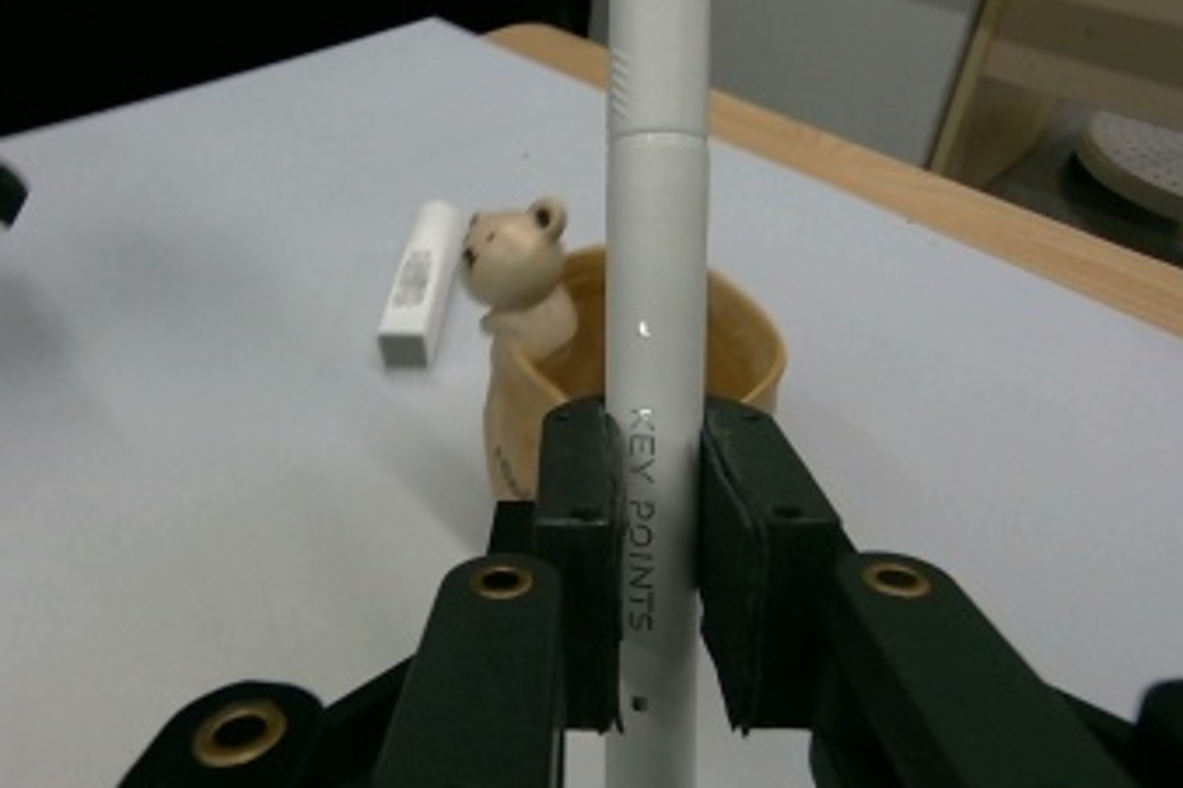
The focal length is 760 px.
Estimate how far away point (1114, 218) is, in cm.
160.2
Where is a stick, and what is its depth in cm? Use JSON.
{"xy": [421, 285], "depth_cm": 30.4}
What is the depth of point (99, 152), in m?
0.429
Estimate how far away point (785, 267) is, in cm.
35.2
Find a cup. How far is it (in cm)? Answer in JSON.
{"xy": [736, 362], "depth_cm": 21.1}
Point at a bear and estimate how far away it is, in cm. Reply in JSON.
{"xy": [512, 257], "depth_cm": 18.0}
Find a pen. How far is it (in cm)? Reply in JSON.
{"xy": [656, 341], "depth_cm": 9.2}
